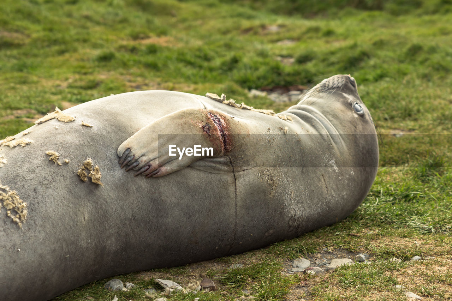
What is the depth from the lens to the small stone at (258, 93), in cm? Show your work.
Edges: (248, 93), (267, 93)
Real size across the line of sight ≈ 30.6 cm
Apparent size = 267 - 248 = 19 px
Focal length ≈ 430 px
Depth = focal length * real size / apparent size = 430 * 30.6 / 19 = 692.5 cm
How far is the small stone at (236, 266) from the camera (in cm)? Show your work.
Edges: (229, 266), (243, 265)
Real size across the line of sight ≈ 9.6 cm
Apparent size = sqrt((243 - 229)^2 + (266 - 265)^2) = 14 px
Depth = focal length * real size / apparent size = 430 * 9.6 / 14 = 294.9 cm
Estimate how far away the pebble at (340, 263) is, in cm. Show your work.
Edges: (325, 268), (352, 260)
Real size across the line of sight ≈ 19.2 cm
Apparent size = sqrt((352 - 325)^2 + (268 - 260)^2) = 28 px
Depth = focal length * real size / apparent size = 430 * 19.2 / 28 = 294.9 cm
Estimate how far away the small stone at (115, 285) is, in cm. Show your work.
Edges: (104, 286), (123, 285)
Real size across the line of sight ≈ 10.9 cm
Apparent size = sqrt((123 - 104)^2 + (286 - 285)^2) = 19 px
Depth = focal length * real size / apparent size = 430 * 10.9 / 19 = 246.7 cm
